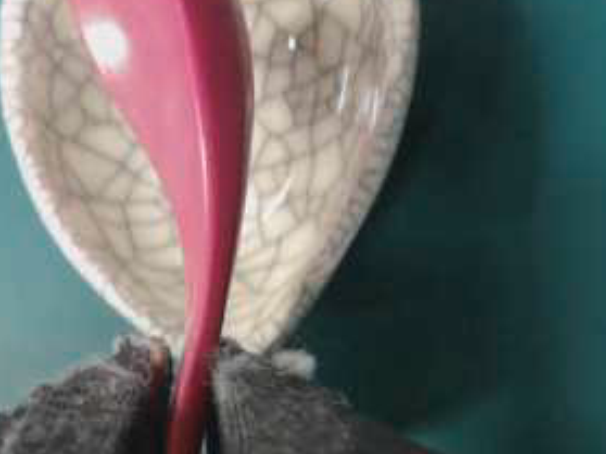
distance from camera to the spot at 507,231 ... 21.1 cm.
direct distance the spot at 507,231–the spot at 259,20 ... 5.1 cm.
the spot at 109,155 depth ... 21.4 cm.
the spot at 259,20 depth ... 22.3 cm.
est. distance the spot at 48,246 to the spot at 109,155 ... 2.1 cm.
